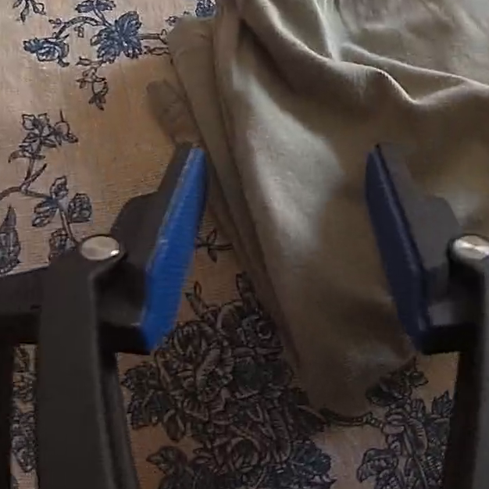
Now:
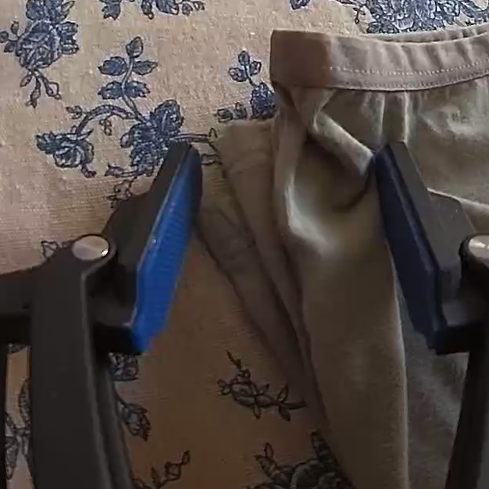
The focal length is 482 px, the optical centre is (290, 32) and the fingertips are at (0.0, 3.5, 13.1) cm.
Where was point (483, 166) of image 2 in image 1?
[396, 52]
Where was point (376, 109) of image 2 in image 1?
out of view
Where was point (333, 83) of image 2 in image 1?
out of view
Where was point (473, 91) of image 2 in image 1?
out of view
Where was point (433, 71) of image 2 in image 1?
out of view
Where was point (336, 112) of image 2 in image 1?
out of view
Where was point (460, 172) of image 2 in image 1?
[372, 54]
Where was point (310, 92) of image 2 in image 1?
out of view
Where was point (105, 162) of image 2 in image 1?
[77, 56]
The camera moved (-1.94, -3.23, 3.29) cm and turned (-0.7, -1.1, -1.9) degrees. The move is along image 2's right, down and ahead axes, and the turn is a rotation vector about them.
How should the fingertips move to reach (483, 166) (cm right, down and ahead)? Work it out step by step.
In image 1: (396, 52)
Lens distortion: too large to triangulate
Estimated depth ~ 12.6 cm
Right of the camera ~ 5.5 cm
Down from the camera ~ 3.9 cm
Offset = (right, down, depth) - fingertips = (5.5, 3.9, 12.6) - (0.0, 3.5, 13.1) = (5.5, 0.4, -0.5) cm
Is that point where the fingertips would close? no
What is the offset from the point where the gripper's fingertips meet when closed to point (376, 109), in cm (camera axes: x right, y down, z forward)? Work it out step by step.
In image 1: out of view, so can't triangulate
Estimated depth ~ 12.5 cm
Right of the camera = (x - centre x) * depth / focal length = (376 - 290) * 12.5 / 482 = 2.2 cm
Down from the camera = (y - centre y) * depth / focal length = (109 - 32) * 12.5 / 482 = 2.0 cm
Offset = (right, down, depth) - fingertips = (2.2, 2.0, 12.5) - (0.0, 3.5, 13.1) = (2.2, -1.5, -0.6) cm
Is that point where the fingertips would close? maybe
